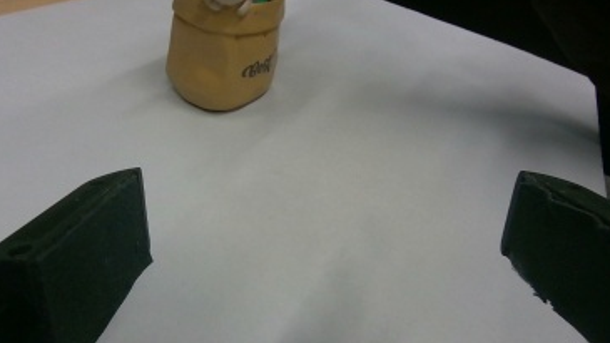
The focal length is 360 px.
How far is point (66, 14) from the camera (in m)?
0.34
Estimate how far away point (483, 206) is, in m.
0.24
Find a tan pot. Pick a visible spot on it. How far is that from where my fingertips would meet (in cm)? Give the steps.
Where the fingertips would meet: at (323, 190), depth ~ 11.2 cm
Tan pot: at (221, 67), depth ~ 24.2 cm
Forward = object depth - fingertip depth = 24.2 - 11.2 = 13.0 cm
Right of the fingertips ~ -5.6 cm
Down from the fingertips ~ -7.4 cm
Distance = sqrt(forward**2 + right**2 + down**2) = sqrt(13.0**2 + (-5.6)**2 + (-7.4)**2) = 16.0 cm
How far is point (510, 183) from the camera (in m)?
0.27
